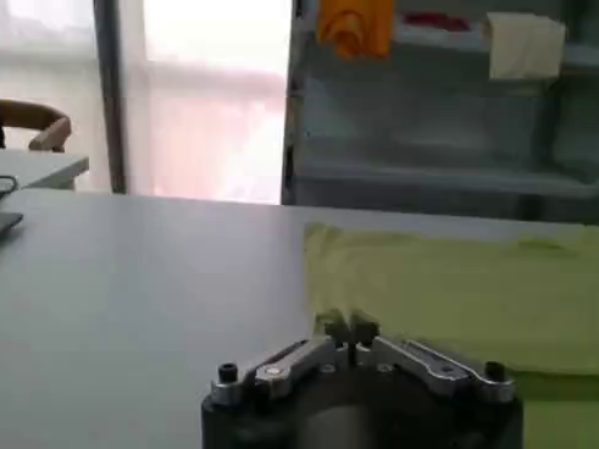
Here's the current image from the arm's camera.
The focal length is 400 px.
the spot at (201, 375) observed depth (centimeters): 25
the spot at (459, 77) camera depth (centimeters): 137
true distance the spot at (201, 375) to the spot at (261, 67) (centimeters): 148
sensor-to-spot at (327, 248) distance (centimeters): 44
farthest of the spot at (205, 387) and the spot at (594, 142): spot at (594, 142)
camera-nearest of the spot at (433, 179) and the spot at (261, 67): spot at (433, 179)
